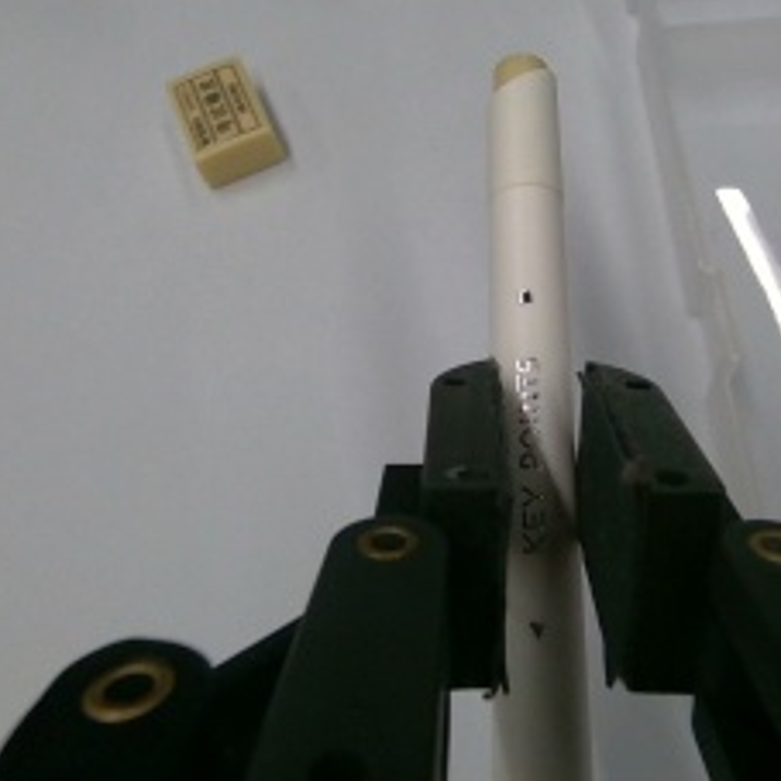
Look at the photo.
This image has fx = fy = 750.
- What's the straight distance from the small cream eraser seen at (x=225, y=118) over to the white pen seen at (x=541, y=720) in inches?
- 6.9 inches
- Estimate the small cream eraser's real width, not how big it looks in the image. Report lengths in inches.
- 0.9 inches
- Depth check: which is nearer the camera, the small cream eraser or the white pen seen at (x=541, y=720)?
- The white pen
